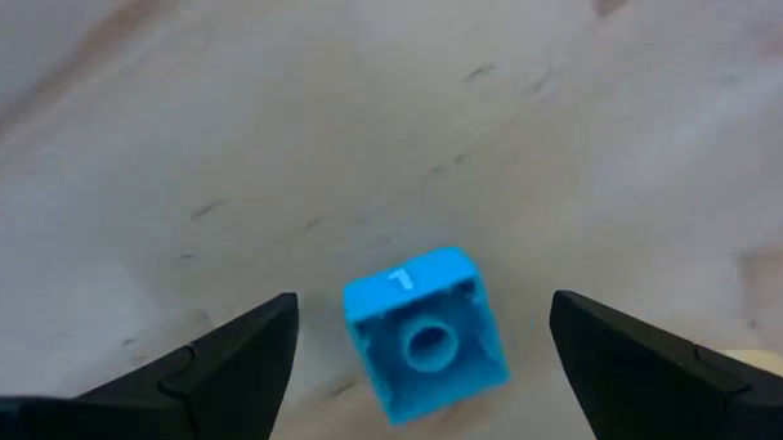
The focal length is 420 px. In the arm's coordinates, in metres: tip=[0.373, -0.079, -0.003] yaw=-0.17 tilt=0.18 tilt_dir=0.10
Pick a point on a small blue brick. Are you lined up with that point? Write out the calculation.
Small blue brick: pixel (425, 337)
Spot straight below the gripper: (428, 308)
Offset right in the image ≈ -0.003 m
Offset up in the image ≈ -0.005 m
Image right, in the arm's axes = (cos(yaw), sin(yaw)) = (cos(-0.17), sin(-0.17)) = (0.986, -0.169)
Image up, in the arm's axes = (-sin(yaw), cos(yaw)) = (0.169, 0.986)
Move = offset right · image right + offset up · image up = -0.003 · (0.986, -0.169) + (-0.005) · (0.169, 0.986) = (-0.004, -0.004) m
New position = tip + move = (0.373, -0.079) + (-0.004, -0.004) = (0.369, -0.083) m
Length of the move = √((-0.004)² + (-0.004)²) = 0.006 m
Lined up (within 0.02 m)? 0.006 < 0.02, so yes
